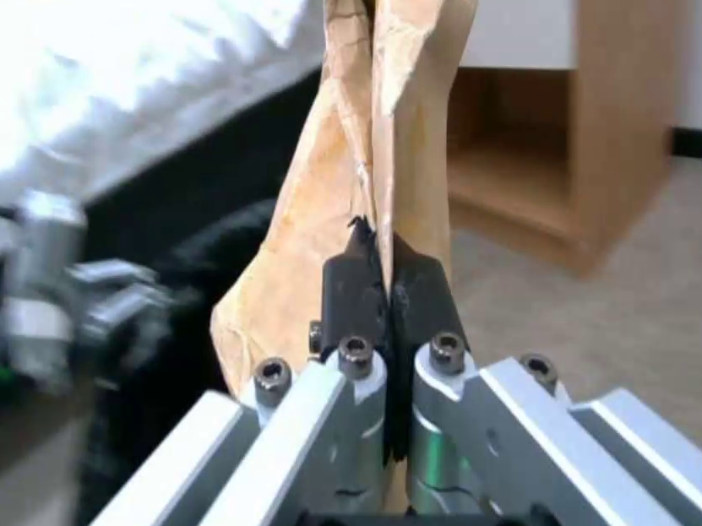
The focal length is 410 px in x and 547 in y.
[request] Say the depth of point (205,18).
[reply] 66.8 centimeters.
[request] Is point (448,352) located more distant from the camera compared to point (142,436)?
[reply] No.
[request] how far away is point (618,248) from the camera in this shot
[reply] 74.7 centimeters.
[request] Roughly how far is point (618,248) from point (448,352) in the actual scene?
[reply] 80.1 centimeters.
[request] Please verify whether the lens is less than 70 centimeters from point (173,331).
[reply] Yes.
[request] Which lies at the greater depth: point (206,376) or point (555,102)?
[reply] Point (555,102).
